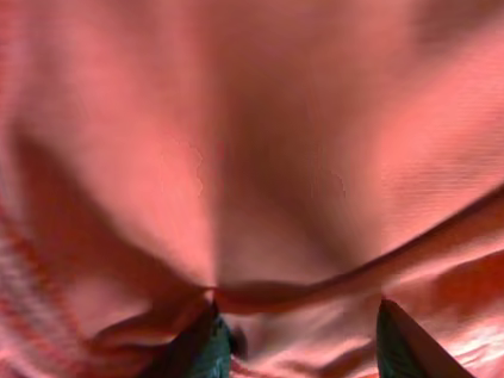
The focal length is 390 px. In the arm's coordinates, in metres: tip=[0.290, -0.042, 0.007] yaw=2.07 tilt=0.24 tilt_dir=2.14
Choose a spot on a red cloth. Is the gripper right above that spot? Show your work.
Red cloth: pixel (290, 143)
Spot straight below the gripper: (291, 286)
Offset right in the image ~ 0.000 m
Offset up in the image ~ 0.041 m
Image right, in the arm's axes = (cos(yaw), sin(yaw)) = (cos(2.07), sin(2.07)) = (-0.479, 0.878)
Image up, in the arm's axes = (-sin(yaw), cos(yaw)) = (-0.878, -0.479)
Move = offset right * image right + offset up * image up = 0.000 * (-0.479, 0.878) + 0.041 * (-0.878, -0.479) = (-0.036, -0.020) m
Target = tip + move = (0.290, -0.042) + (-0.036, -0.020) = (0.254, -0.062) m
Length of the move = sqrt((-0.036)**2 + (-0.020)**2) = 0.041 m
Lined up (within 0.02 m)? 0.041 >= 0.02, so no
